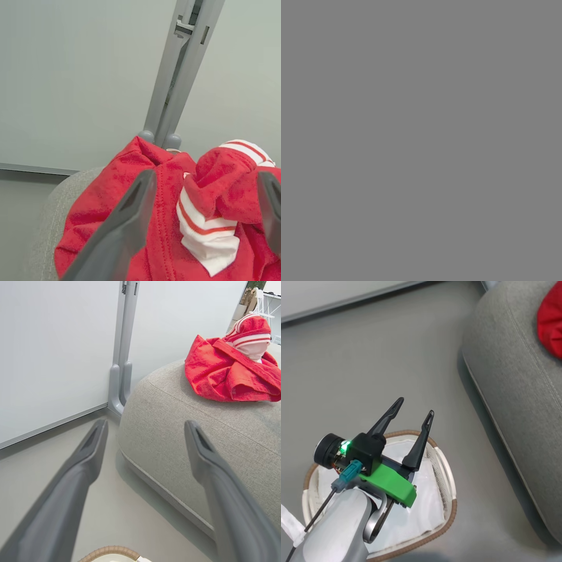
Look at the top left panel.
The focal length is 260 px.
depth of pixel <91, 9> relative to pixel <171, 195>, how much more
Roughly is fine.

27 cm.

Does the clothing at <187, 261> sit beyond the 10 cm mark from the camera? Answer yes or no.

Yes.

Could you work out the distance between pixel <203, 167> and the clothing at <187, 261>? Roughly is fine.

7 cm.

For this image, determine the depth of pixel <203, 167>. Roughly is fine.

18 cm.

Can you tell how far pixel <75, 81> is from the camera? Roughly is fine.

56 cm.

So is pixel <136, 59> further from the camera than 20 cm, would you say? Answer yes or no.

Yes.

